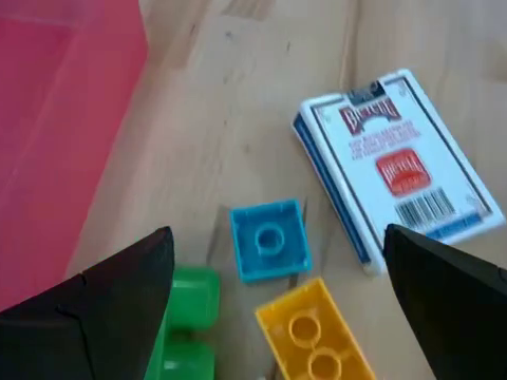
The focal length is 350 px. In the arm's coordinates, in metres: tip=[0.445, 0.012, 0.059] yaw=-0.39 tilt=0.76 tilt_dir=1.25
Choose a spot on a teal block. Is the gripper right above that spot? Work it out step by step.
Teal block: pixel (269, 242)
Where the gripper would land: (286, 270)
Error right in the picture ~ -0.007 m
Error up in the picture ~ 0.012 m
Picture right, in the arm's axes = (cos(yaw), sin(yaw)) = (cos(-0.39), sin(-0.39)) = (0.925, -0.380)
Picture up, in the arm's axes = (-sin(yaw), cos(yaw)) = (0.380, 0.925)
Move = error right * picture right + error up * picture up = -0.007 * (0.925, -0.380) + 0.012 * (0.380, 0.925) = (-0.002, 0.014) m
New position = tip + move = (0.445, 0.012) + (-0.002, 0.014) = (0.443, 0.026) m
Length of the move = sqrt((-0.002)**2 + 0.014**2) = 0.014 m
Lined up (within 0.02 m)? 0.014 < 0.02, so yes
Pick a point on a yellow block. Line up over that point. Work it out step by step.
Yellow block: pixel (312, 333)
Where the gripper would land: (286, 270)
Error right in the picture ~ 0.009 m
Error up in the picture ~ -0.025 m
Picture right, in the arm's axes = (cos(yaw), sin(yaw)) = (cos(-0.39), sin(-0.39)) = (0.925, -0.380)
Picture up, in the arm's axes = (-sin(yaw), cos(yaw)) = (0.380, 0.925)
Move = error right * picture right + error up * picture up = 0.009 * (0.925, -0.380) + (-0.025) * (0.380, 0.925) = (-0.001, -0.027) m
New position = tip + move = (0.445, 0.012) + (-0.001, -0.027) = (0.444, -0.015) m
Length of the move = sqrt((-0.001)**2 + (-0.027)**2) = 0.027 m
Lined up to begin with (within 0.02 m)? 0.027 >= 0.02, so no
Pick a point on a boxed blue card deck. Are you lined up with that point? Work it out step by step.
Boxed blue card deck: pixel (399, 168)
Where the gripper would land: (286, 270)
Error right in the picture ~ 0.056 m
Error up in the picture ~ 0.048 m
Picture right, in the arm's axes = (cos(yaw), sin(yaw)) = (cos(-0.39), sin(-0.39)) = (0.925, -0.380)
Picture up, in the arm's axes = (-sin(yaw), cos(yaw)) = (0.380, 0.925)
Move = error right * picture right + error up * picture up = 0.056 * (0.925, -0.380) + 0.048 * (0.380, 0.925) = (0.070, 0.023) m
New position = tip + move = (0.445, 0.012) + (0.070, 0.023) = (0.515, 0.035) m
Length of the move = sqrt(0.070**2 + 0.023**2) = 0.074 m
Lined up (within 0.02 m)? 0.074 >= 0.02, so no
